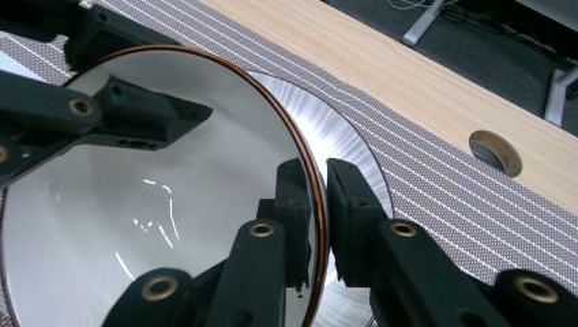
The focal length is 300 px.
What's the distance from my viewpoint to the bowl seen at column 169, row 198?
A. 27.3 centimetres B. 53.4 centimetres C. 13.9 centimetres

C

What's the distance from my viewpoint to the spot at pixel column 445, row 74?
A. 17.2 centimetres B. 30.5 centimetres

B

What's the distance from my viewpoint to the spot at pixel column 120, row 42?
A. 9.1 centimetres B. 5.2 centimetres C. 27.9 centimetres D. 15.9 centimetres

A

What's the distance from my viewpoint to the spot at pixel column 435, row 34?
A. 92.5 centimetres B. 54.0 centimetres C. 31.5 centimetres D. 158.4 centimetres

D

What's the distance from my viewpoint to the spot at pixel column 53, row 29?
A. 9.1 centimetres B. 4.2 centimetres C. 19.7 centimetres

A

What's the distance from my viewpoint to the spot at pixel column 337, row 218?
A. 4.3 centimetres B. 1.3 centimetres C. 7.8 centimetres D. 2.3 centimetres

C

